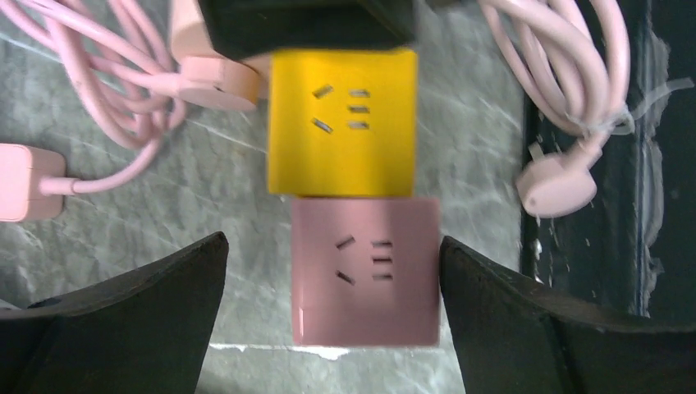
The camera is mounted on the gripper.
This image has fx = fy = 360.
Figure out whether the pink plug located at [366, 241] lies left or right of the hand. Right.
